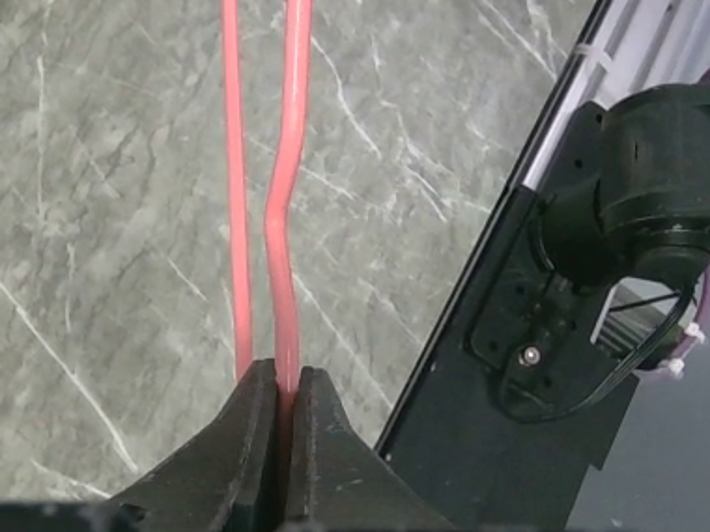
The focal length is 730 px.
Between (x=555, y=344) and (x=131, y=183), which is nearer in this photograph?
(x=131, y=183)

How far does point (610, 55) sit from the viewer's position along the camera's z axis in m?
0.527

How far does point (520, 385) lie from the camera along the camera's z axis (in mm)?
426

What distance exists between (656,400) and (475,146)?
0.647ft

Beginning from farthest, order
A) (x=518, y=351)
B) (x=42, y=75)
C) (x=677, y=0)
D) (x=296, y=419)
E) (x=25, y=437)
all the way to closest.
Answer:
(x=677, y=0) > (x=518, y=351) > (x=42, y=75) > (x=25, y=437) > (x=296, y=419)

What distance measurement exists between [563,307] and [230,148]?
0.218 metres

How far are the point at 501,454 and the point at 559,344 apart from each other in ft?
0.248

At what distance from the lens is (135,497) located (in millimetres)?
79

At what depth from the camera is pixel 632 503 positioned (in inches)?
17.31

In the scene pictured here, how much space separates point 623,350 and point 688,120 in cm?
17.6

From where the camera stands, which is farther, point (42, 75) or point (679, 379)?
point (679, 379)

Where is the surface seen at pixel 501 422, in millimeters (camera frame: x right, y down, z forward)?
(85, 91, 423)

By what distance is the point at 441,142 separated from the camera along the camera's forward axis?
0.463 m

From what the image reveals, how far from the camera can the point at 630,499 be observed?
0.440 metres

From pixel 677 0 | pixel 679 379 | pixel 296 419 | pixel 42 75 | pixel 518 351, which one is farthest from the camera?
pixel 677 0

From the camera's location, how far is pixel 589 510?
0.428m

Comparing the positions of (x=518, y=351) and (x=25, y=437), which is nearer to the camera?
(x=25, y=437)

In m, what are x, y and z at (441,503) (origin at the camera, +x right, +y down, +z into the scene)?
(0.048, 0.130, 0.399)

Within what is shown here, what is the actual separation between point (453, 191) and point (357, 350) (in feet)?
0.393

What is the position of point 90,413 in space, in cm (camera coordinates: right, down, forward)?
(-13.1, 7.3, 35.3)

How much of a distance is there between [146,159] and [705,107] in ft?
0.915

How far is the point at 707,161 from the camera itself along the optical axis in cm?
33.4

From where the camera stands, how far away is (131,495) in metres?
0.080
